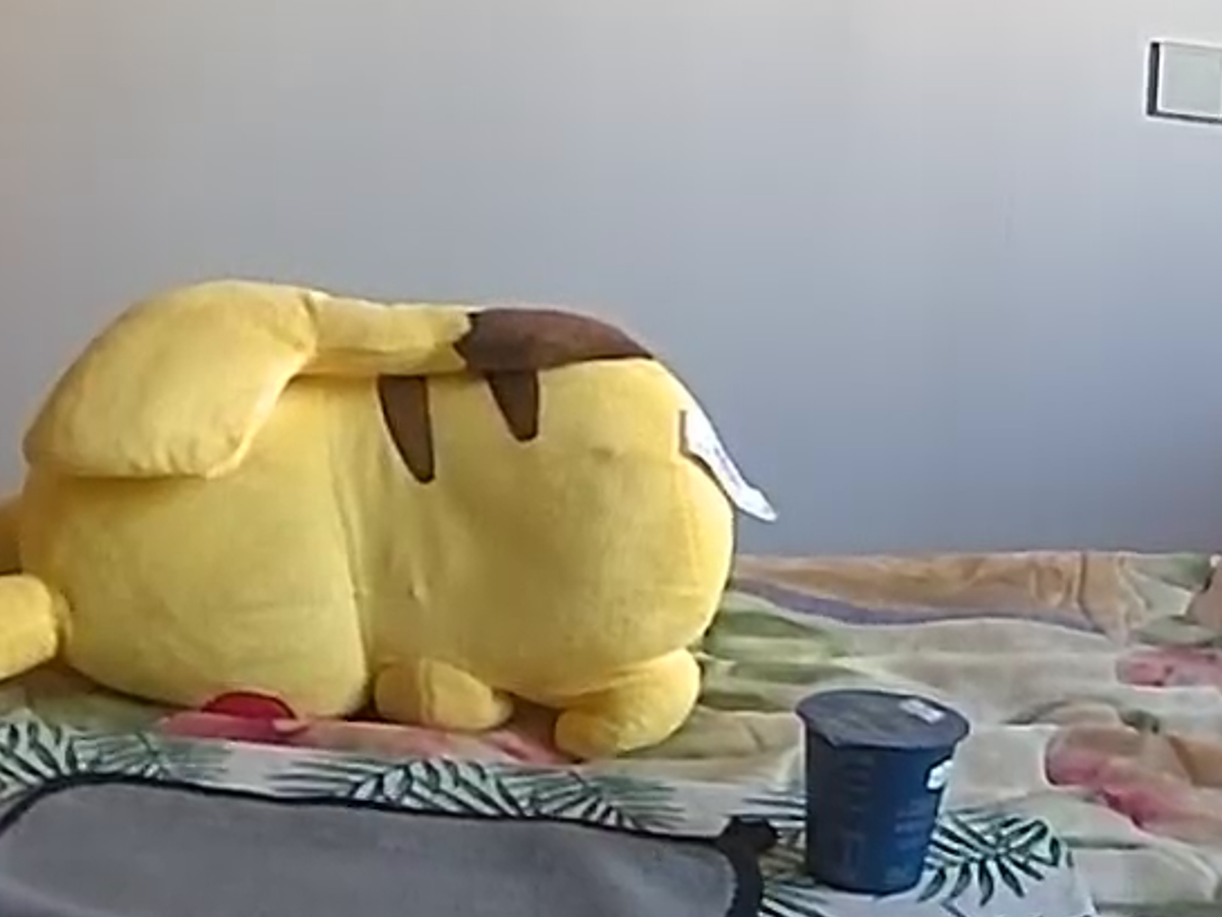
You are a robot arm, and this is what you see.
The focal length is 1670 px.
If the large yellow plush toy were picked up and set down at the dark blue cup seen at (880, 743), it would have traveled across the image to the right.
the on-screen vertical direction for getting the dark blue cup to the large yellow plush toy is up
